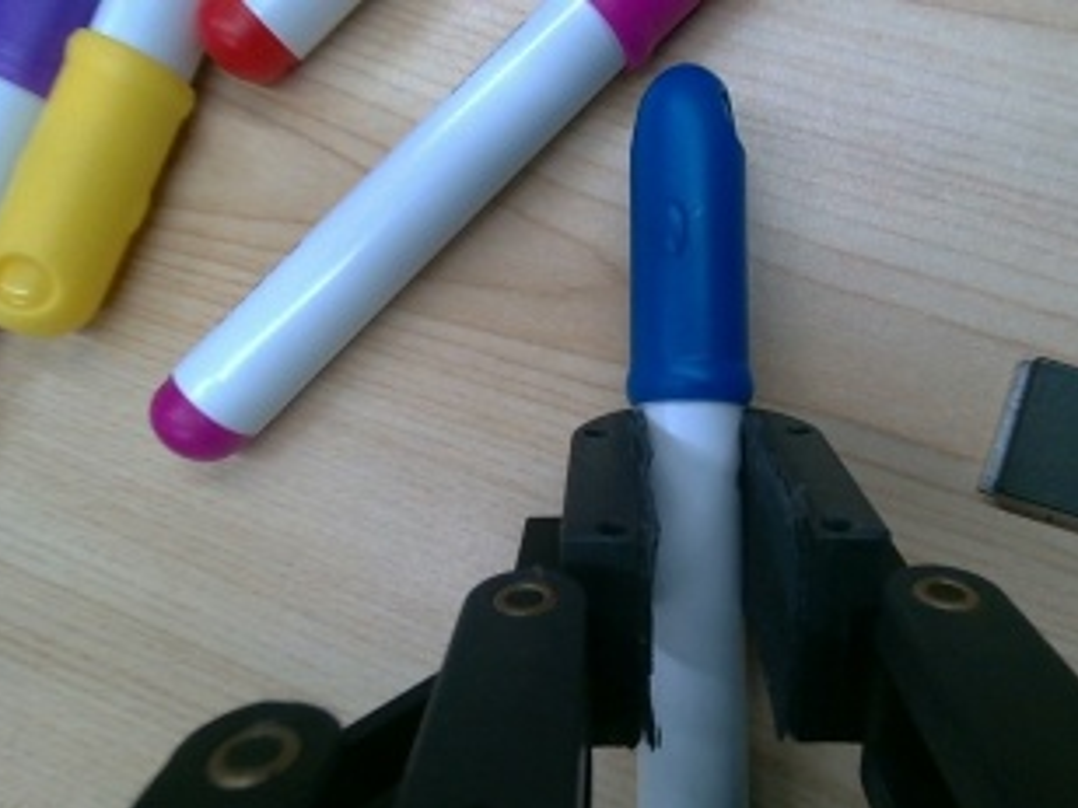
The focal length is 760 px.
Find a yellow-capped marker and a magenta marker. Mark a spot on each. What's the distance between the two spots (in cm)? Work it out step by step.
Yellow-capped marker: pixel (71, 215), depth ≈ 11.6 cm
Magenta marker: pixel (246, 372), depth ≈ 11.1 cm
Difference across the image ≈ 3.8 cm
Depth difference = 11.6 - 11.1 = 0.5 cm
Distance = sqrt(difference across the image^2 + depth difference^2) = sqrt(3.8^2 + 0.5^2) = 3.8 cm
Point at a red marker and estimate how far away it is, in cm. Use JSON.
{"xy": [278, 43], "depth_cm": 11.8}
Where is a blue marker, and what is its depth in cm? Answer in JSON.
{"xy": [687, 243], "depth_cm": 8.8}
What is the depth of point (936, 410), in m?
0.113
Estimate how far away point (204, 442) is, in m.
0.115
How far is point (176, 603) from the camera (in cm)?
12.3
